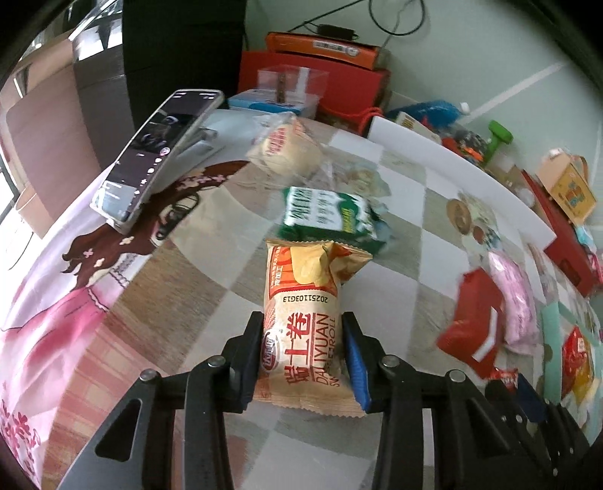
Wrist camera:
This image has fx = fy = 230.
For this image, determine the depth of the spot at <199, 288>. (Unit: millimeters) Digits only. 135
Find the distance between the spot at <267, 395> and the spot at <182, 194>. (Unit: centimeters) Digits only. 17.5
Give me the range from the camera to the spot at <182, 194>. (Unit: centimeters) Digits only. 18.2
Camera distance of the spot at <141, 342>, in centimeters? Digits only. 10.1
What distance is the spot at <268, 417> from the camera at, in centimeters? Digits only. 10.5
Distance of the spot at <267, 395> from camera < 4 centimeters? Nope
